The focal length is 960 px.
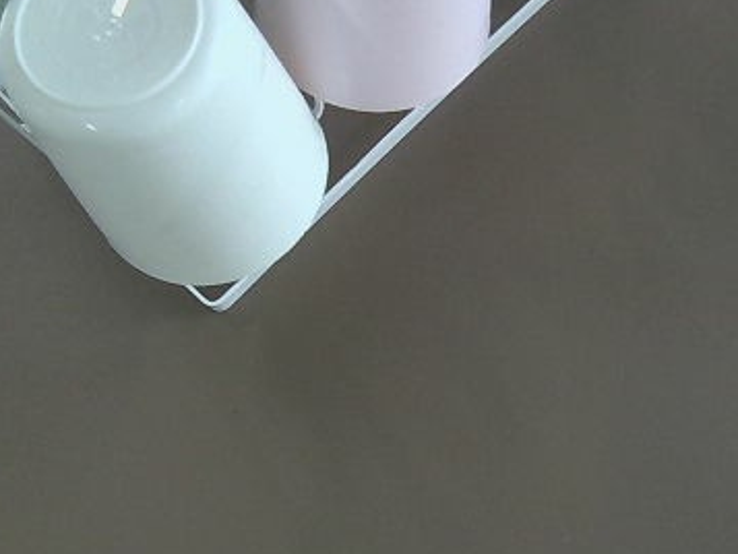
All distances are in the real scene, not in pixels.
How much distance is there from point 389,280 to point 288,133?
0.408 ft

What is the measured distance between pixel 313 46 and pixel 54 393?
18.1 cm

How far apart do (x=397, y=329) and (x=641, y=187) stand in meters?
0.114

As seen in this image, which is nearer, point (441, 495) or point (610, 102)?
point (441, 495)

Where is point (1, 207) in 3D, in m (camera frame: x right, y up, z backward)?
(-0.145, 0.027, -0.394)

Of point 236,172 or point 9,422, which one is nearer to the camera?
point 236,172

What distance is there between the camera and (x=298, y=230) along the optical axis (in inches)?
11.58

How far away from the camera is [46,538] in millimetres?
370

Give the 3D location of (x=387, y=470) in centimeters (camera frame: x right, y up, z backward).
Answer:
(0.7, -7.4, -36.8)

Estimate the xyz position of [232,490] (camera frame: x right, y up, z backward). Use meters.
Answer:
(-0.052, -0.082, -0.370)

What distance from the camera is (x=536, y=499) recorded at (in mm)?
363

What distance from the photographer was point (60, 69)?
0.228 metres

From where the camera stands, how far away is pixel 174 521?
14.51 inches

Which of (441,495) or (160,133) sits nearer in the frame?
(160,133)

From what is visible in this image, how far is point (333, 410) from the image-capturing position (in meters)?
0.373

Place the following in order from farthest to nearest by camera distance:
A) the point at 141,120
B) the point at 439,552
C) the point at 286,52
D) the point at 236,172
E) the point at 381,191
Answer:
the point at 381,191, the point at 439,552, the point at 286,52, the point at 236,172, the point at 141,120

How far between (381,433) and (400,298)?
0.174ft

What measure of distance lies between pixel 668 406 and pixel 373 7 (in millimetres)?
198

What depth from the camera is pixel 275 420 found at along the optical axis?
1.226ft

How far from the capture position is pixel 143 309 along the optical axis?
15.12 inches

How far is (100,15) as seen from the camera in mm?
231

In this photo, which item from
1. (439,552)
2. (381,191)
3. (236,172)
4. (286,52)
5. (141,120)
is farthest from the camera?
(381,191)

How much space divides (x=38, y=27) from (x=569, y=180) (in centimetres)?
22.1
